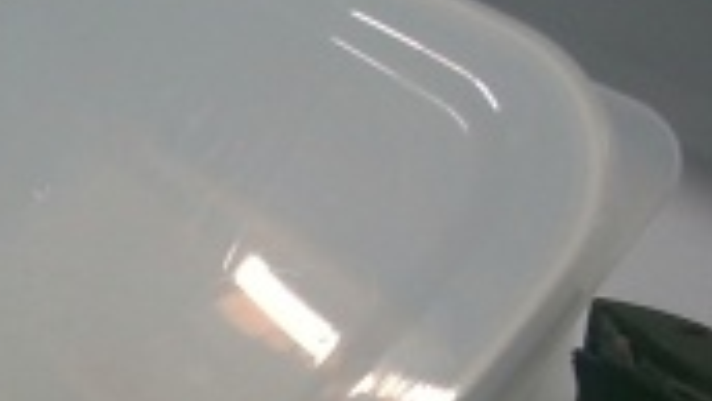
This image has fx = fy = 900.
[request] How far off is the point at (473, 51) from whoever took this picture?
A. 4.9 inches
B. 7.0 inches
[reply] A.
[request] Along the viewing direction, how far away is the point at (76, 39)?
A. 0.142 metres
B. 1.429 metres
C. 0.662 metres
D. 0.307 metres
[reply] A.
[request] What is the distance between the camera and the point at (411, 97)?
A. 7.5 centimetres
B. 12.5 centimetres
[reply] B.
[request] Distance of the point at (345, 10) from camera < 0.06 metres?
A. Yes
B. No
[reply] B.
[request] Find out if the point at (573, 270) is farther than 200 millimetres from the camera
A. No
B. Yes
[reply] A.
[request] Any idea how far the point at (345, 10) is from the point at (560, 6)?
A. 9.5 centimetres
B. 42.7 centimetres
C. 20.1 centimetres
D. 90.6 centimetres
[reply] A.
